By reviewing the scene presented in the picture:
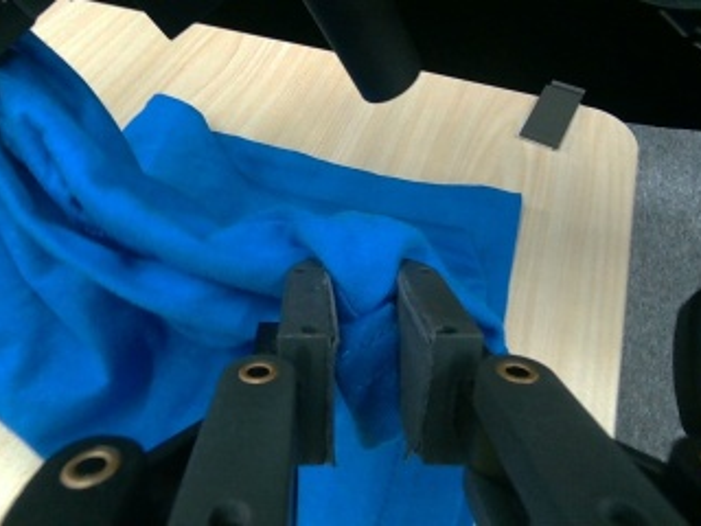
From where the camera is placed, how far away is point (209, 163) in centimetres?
23.7

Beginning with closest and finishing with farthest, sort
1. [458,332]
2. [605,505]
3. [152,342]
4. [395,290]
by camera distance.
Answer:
1. [605,505]
2. [458,332]
3. [395,290]
4. [152,342]

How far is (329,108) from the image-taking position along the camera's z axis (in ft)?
0.874

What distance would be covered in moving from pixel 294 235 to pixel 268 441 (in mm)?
57

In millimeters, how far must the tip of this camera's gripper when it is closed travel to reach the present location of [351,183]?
131

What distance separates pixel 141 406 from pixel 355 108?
0.614ft

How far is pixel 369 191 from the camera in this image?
0.233 m

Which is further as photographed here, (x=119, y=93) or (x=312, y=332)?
(x=119, y=93)

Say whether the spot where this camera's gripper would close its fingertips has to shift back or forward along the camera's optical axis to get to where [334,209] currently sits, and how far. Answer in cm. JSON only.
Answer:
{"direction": "forward", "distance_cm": 11.4}

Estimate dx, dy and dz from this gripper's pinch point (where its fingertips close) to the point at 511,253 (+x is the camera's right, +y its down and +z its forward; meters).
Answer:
(0.069, -0.012, 0.101)

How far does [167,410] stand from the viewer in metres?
0.170

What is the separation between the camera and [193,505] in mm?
47

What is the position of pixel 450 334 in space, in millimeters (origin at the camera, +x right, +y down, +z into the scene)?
(15, 11, 74)

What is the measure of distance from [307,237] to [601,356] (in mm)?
146

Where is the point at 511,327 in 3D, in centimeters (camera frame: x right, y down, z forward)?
(6.5, 2.6, 19.7)

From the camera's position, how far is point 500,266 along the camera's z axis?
21.1 centimetres

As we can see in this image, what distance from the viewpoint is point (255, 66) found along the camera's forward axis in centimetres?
28.6

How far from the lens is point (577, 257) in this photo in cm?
21.6

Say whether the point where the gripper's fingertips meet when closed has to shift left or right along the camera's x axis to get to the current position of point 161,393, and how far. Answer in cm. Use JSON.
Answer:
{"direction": "left", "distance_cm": 7.3}

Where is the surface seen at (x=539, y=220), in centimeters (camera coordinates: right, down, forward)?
(8.8, -2.0, 22.7)

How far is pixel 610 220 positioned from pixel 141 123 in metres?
0.239

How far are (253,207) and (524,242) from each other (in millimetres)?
127

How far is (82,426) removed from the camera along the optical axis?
16.2 centimetres

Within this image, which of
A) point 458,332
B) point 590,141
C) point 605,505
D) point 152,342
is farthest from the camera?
point 590,141

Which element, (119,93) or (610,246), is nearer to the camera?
(610,246)

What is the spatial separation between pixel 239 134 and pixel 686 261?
3.556 feet
